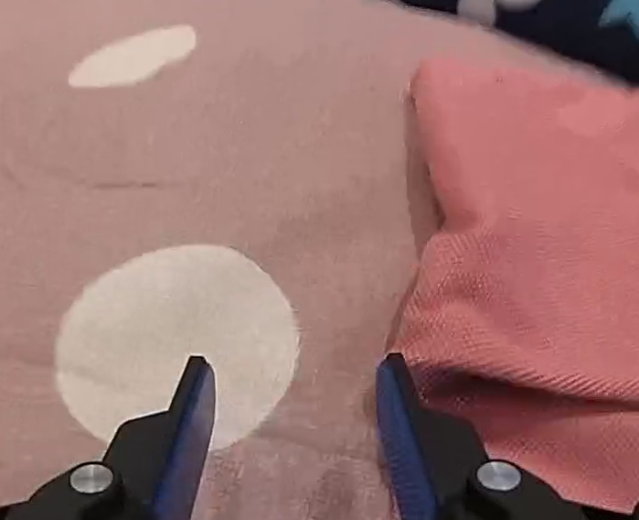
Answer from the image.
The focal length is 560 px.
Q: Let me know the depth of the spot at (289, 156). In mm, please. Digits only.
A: 213
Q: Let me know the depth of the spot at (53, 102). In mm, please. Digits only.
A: 240
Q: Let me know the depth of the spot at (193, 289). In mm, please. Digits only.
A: 167
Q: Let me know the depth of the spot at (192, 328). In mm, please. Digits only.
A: 158
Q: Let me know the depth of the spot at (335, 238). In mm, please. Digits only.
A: 188
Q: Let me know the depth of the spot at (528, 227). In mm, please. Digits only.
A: 187
